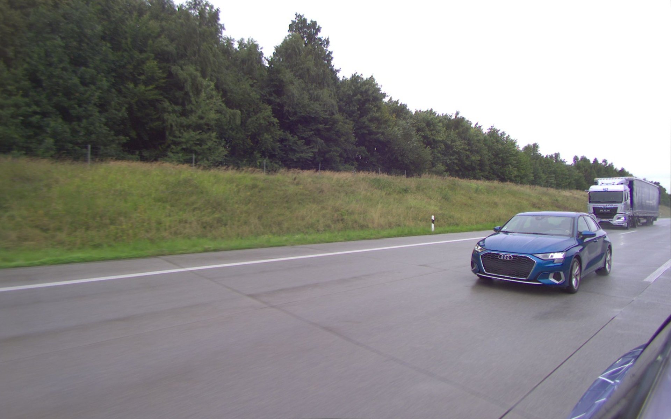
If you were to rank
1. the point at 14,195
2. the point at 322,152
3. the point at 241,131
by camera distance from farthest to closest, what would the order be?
the point at 322,152 → the point at 241,131 → the point at 14,195

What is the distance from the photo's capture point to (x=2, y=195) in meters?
13.2

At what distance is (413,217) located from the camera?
2586cm

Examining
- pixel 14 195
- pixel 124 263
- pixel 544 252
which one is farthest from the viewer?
pixel 14 195

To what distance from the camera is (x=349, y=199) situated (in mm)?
25080

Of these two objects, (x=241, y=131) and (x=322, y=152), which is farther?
(x=322, y=152)

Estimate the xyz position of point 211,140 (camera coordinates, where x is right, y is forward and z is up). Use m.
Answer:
(-9.79, 28.44, 5.13)

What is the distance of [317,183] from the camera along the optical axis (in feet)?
83.0

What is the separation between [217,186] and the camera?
1995 centimetres

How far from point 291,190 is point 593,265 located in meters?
18.0

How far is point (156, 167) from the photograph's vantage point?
68.2ft

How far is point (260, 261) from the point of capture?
30.3ft

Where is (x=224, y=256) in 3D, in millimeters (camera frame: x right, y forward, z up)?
(-3157, 10252, -1453)

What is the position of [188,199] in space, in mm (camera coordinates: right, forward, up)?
(-7113, 17281, 263)

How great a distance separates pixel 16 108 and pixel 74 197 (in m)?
11.2

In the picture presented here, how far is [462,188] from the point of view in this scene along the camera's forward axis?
137 feet

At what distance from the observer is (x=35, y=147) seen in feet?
68.0

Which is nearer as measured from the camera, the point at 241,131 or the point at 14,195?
the point at 14,195

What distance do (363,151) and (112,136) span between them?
31280 mm

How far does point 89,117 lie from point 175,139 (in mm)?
5763

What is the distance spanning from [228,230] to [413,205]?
1799 cm

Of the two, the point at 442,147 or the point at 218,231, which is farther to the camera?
the point at 442,147

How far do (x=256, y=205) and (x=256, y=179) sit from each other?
4239mm
